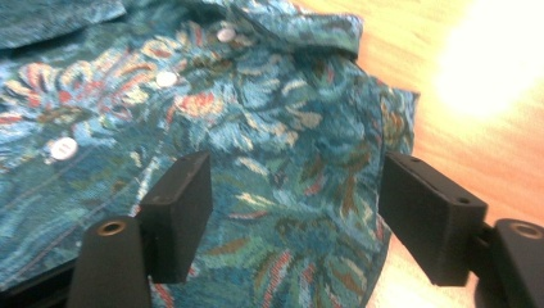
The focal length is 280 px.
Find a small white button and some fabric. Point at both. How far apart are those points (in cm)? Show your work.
Small white button: pixel (64, 145), depth ≈ 15.1 cm
Fabric: pixel (272, 103), depth ≈ 16.8 cm
Offset in the image plane ≈ 11.6 cm
Depth offset = 16.8 - 15.1 = 1.7 cm
Distance = sqrt(offset in the image plane^2 + depth offset^2) = sqrt(11.6^2 + 1.7^2) = 11.7 cm
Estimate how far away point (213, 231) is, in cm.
12.7
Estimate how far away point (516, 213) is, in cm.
13.0
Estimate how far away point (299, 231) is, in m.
0.126
